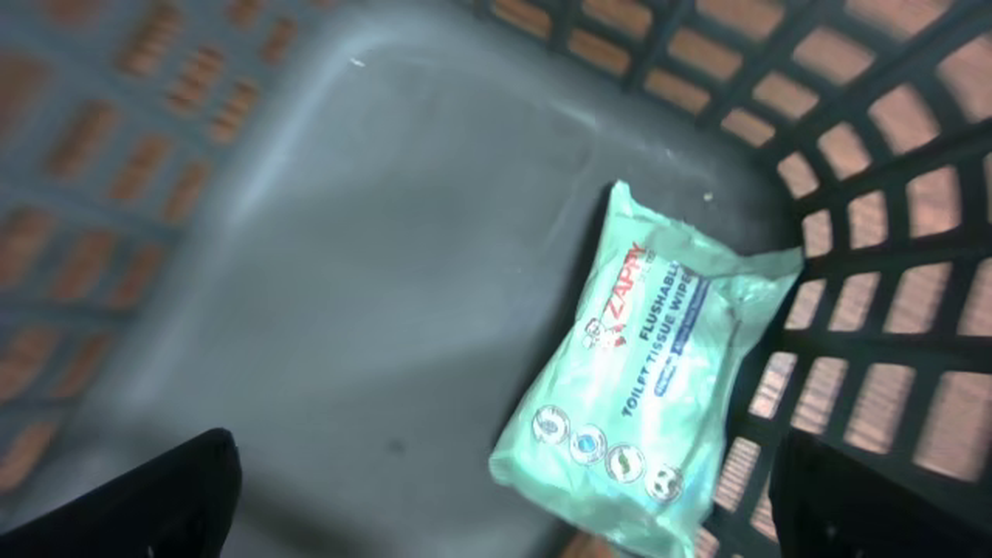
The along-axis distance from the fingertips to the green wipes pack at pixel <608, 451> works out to 6.9cm.
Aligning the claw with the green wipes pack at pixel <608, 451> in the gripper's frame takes 4.2cm to the right and 6.8cm down.
